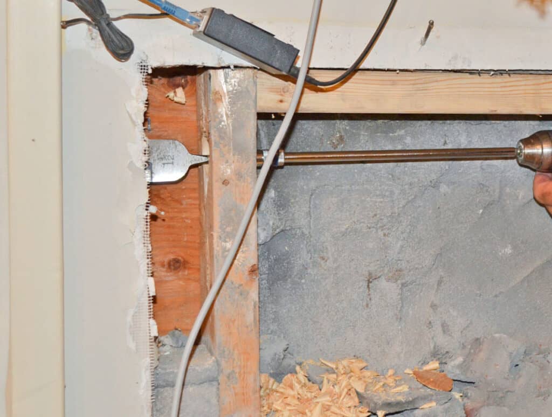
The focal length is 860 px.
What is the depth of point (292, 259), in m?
0.991
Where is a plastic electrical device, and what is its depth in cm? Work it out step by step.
Pixel: (246, 41)
Edges: (202, 21), (295, 63)
Size in the image = √((295 - 202)² + (63 - 21)²) = 102 px
True size ≈ 9.3 cm
Distance = focal length × true size / size in the image = 860 × 9.3 / 102 = 78.4 cm
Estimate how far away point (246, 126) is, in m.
0.815
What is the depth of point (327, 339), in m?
1.012
